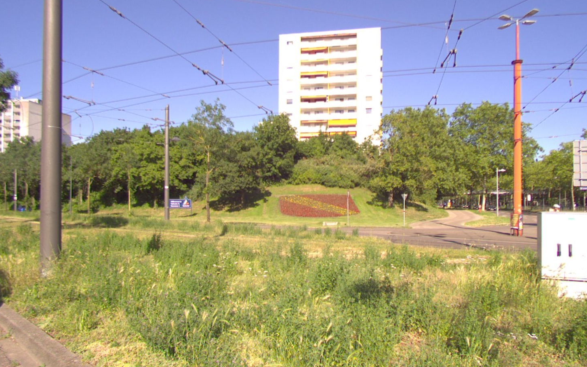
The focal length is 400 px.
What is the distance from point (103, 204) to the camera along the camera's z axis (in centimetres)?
6685

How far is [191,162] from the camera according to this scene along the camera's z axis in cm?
5617

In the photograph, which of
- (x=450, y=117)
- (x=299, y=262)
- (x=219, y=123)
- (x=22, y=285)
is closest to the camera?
(x=22, y=285)

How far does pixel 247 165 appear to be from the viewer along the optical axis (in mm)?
46292

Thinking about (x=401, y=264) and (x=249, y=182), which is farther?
(x=249, y=182)

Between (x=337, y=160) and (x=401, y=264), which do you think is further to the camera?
(x=337, y=160)

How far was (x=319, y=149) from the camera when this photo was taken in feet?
195

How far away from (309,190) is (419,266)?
4457 cm

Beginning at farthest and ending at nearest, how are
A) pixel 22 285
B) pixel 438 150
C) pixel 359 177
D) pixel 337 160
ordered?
pixel 438 150 > pixel 337 160 > pixel 359 177 > pixel 22 285

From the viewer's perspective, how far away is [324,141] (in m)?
62.3

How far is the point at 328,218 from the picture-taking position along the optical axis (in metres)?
41.8

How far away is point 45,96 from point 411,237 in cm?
2013

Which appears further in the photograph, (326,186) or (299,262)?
(326,186)

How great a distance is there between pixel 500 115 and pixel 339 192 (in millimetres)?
36526

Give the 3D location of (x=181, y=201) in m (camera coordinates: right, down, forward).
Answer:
(-15.30, 2.39, 55.46)

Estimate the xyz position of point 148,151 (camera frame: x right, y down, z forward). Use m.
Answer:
(-18.69, -3.94, 52.48)

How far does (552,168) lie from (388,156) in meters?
50.5

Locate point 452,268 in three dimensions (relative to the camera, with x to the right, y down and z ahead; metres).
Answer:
(3.73, 1.93, 9.32)

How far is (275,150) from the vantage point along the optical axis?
52.7 m

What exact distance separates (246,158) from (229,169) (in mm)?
2274

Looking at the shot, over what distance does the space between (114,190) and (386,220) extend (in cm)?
4095

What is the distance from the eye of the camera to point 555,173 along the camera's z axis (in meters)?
66.2

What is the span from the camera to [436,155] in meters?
72.3
